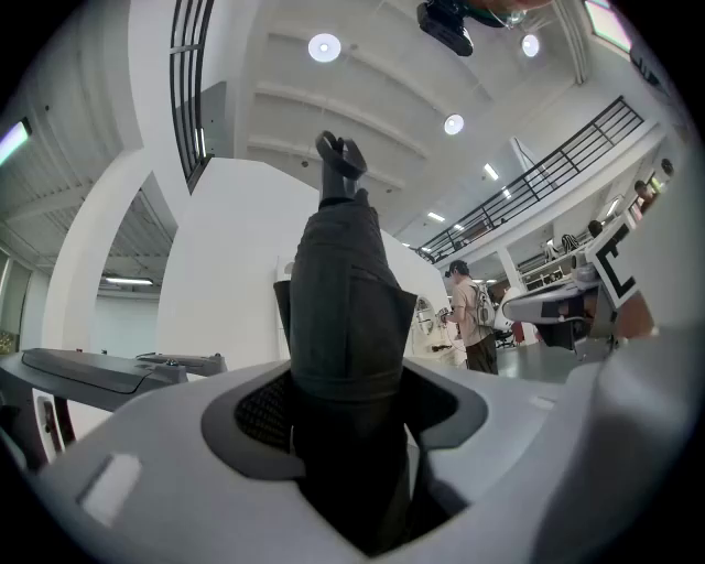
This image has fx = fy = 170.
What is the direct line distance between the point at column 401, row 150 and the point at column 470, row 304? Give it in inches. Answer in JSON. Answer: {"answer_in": 206.7}
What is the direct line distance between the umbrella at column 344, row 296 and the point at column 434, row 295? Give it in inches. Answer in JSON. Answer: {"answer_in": 119.2}
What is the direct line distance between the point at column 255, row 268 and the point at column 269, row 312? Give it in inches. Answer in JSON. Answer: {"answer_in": 17.9}
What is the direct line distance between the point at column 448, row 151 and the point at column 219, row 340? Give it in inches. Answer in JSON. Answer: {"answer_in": 271.9}
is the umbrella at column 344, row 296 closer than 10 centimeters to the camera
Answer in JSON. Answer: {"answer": true}
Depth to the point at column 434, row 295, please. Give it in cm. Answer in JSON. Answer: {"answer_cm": 270.4}
